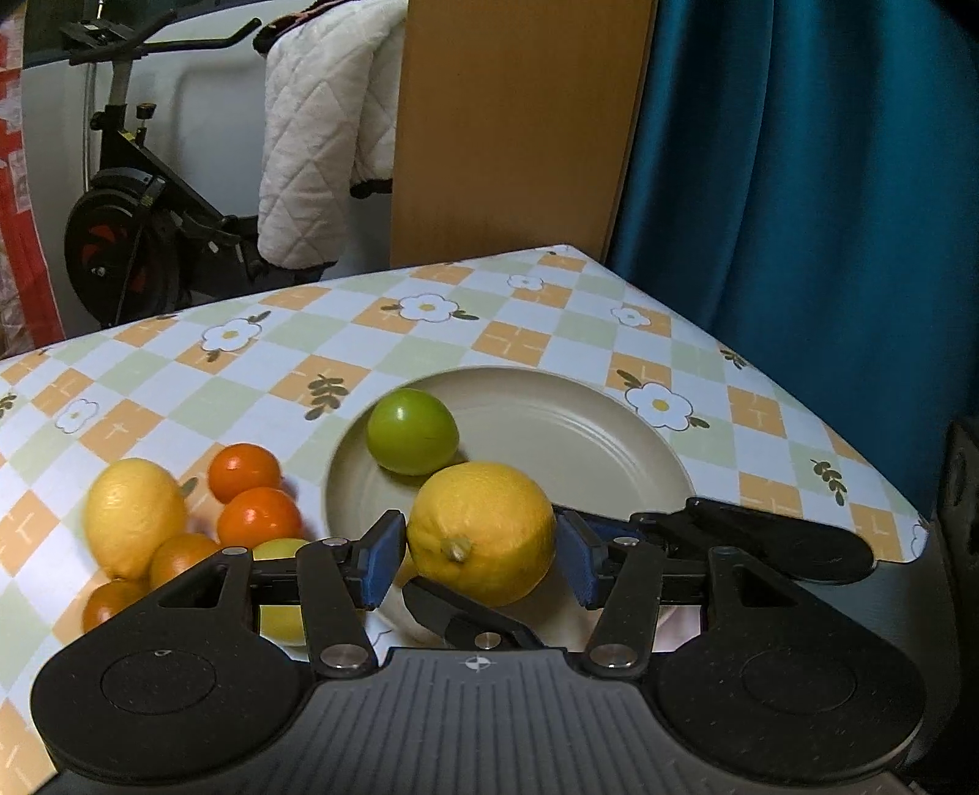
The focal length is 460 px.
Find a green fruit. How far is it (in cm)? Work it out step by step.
Position in the image: (413, 434)
Opposite edges: (371, 415), (455, 452)
Size in pixels = √((455 - 371)² + (452 - 415)²) = 92 px
Real size ≈ 4.9 cm
Depth = focal length × real size / size in pixels = 460 × 4.9 / 92 = 24.5 cm
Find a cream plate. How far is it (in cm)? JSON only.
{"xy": [589, 451], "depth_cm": 27.8}
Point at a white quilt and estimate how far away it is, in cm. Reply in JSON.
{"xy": [335, 70], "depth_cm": 53.8}
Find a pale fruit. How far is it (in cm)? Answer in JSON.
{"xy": [134, 506], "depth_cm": 16.2}
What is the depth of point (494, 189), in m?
0.569
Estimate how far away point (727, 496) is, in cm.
27.0
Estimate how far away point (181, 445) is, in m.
0.253
